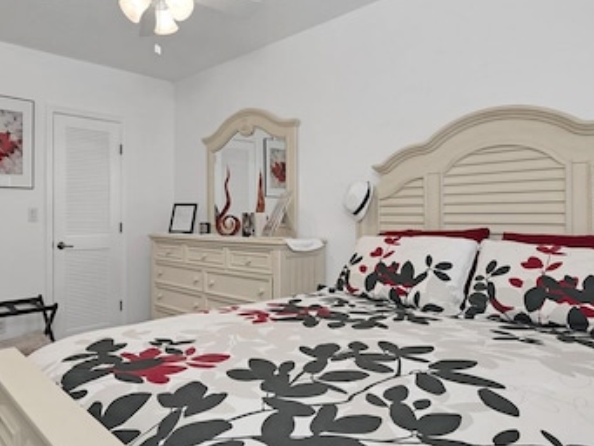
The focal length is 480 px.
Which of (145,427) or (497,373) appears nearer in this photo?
(145,427)

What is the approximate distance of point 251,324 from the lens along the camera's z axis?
1798 mm

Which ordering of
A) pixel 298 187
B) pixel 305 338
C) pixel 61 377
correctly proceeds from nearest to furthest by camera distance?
pixel 61 377 → pixel 305 338 → pixel 298 187

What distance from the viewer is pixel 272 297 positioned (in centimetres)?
313

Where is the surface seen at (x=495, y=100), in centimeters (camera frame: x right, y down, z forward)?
(103, -65, 269)

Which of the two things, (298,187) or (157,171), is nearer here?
(298,187)

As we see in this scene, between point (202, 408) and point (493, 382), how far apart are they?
2.35 ft

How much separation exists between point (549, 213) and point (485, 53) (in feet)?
3.02

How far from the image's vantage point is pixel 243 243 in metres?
3.34

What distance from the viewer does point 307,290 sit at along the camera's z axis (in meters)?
3.32

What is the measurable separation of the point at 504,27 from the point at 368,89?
85cm

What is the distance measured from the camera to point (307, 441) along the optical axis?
90cm

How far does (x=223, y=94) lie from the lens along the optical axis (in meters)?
4.24

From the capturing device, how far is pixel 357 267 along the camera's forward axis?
2476mm

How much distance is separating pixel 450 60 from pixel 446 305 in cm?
148

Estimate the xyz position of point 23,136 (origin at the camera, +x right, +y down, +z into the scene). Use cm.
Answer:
(-225, -71, 367)

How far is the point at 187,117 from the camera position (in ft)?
15.2

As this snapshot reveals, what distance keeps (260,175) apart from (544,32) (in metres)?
2.09

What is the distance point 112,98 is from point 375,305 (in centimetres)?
329

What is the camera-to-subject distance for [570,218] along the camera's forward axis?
2.42 m

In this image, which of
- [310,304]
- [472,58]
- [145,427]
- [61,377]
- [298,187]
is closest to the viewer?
[145,427]

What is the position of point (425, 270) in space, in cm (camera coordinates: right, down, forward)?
(56, 21, 225)

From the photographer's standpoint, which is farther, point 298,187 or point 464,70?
point 298,187
